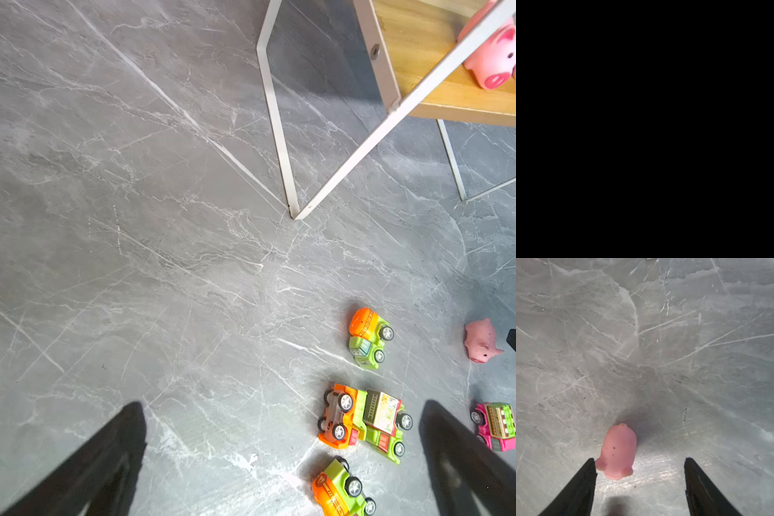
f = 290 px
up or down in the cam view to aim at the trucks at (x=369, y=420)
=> down
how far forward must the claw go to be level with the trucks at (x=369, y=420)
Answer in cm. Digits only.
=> 10.8
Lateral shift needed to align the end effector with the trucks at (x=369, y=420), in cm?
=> 7.6 to the right
